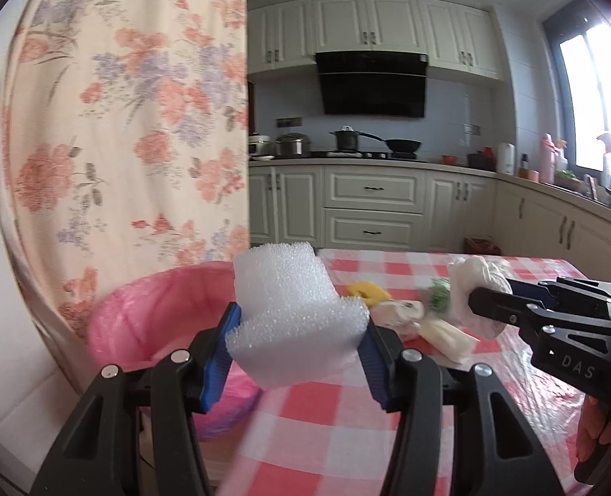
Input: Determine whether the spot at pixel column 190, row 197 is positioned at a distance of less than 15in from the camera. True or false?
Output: False.
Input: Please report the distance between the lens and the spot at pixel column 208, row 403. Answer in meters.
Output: 0.065m.
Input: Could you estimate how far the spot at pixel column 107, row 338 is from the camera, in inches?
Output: 9.0in.
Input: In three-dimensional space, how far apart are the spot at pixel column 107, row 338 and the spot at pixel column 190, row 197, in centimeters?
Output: 37.1cm.
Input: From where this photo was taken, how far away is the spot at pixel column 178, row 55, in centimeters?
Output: 38.9cm.
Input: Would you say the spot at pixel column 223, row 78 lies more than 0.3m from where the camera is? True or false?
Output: True.
